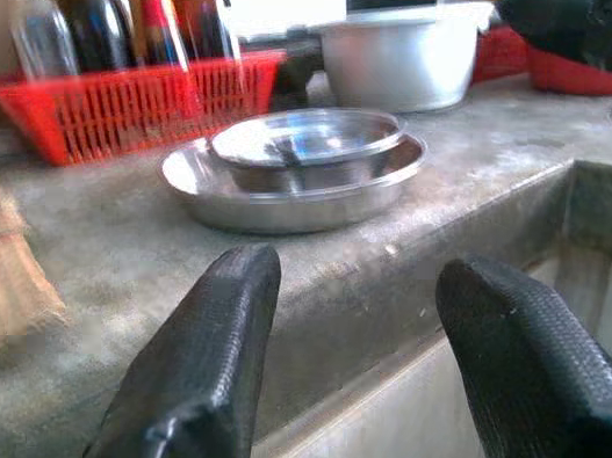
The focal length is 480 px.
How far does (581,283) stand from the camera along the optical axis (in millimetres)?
415

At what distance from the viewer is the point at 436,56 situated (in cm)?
54.2

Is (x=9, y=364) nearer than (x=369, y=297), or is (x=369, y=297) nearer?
(x=9, y=364)

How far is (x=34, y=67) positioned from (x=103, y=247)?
255 mm

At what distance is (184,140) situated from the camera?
1.732ft

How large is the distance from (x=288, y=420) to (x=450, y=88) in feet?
1.54

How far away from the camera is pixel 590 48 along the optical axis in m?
0.16

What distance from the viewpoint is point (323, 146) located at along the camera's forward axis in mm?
378

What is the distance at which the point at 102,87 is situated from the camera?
17.51 inches

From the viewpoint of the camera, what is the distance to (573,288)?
16.63 inches

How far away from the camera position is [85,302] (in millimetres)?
231

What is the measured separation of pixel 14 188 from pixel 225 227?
24.5 cm

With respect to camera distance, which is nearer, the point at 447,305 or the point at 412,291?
the point at 447,305

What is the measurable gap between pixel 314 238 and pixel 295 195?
0.03 metres

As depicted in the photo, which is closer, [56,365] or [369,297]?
[56,365]

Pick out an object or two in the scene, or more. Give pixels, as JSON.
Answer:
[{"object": "plate", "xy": [220, 194]}]

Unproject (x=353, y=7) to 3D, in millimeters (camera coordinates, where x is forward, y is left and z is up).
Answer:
(880, -91, 422)

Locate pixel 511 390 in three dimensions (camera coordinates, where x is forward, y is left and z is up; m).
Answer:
(0.065, -0.029, -0.023)
